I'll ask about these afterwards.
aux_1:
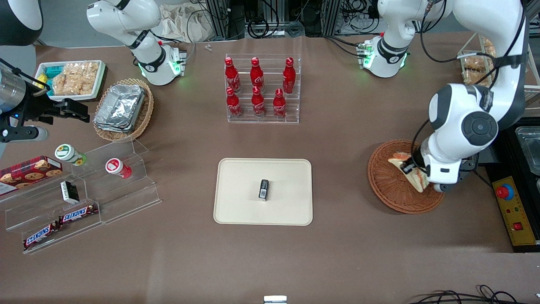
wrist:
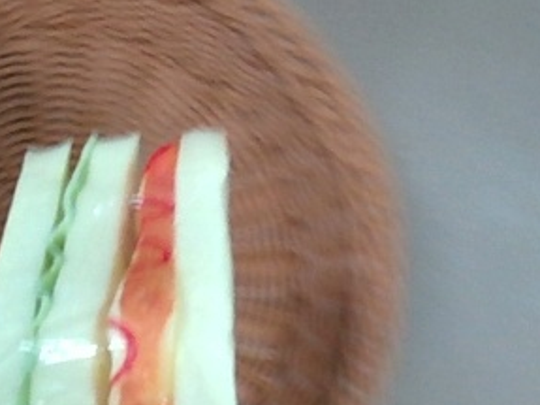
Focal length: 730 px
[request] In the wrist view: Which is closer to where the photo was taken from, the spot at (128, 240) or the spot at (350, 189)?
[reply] Between the spot at (350, 189) and the spot at (128, 240), the nearer to the camera turns out to be the spot at (128, 240).
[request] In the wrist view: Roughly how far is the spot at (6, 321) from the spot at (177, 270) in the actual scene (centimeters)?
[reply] A string stretched from the spot at (6, 321) to the spot at (177, 270) would measure 3.2 cm.
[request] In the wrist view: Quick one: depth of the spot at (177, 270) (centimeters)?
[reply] Along the camera's viewing axis, the spot at (177, 270) is 13.0 cm out.
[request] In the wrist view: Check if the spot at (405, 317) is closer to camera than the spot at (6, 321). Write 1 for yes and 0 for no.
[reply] 0
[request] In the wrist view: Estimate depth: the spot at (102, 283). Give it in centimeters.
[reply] Seen from the camera, the spot at (102, 283) lies at a depth of 12.7 cm.
